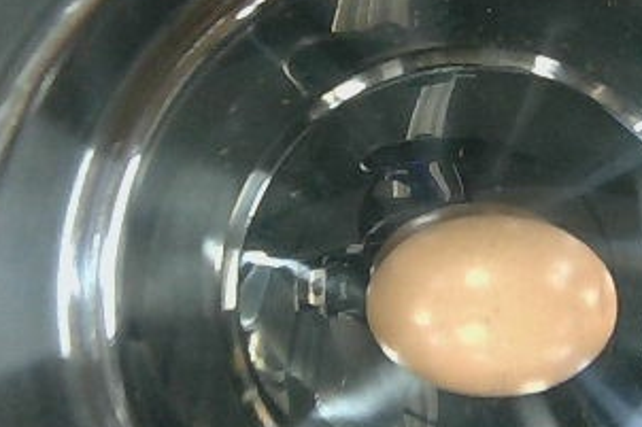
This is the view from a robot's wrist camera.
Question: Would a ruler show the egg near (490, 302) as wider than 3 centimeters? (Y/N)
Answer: Y.

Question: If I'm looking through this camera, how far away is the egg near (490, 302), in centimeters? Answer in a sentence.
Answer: I'd estimate 22 centimeters.

